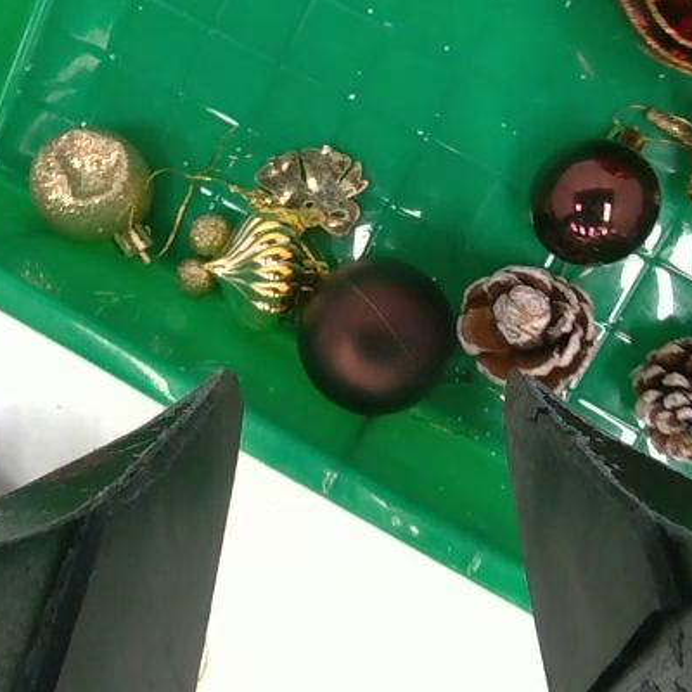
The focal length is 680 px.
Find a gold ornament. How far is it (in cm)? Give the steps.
Position in the image: (89, 177)
Opposite edges: (81, 239), (114, 135)
Size in pixels = √((114 - 81)² + (239 - 135)²) = 109 px
True size ≈ 3.4 cm
Distance = focal length · true size / size in pixels = 680 · 3.4 / 109 = 21.2 cm
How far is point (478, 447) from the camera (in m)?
0.23
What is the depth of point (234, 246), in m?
0.21
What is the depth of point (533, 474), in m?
0.12
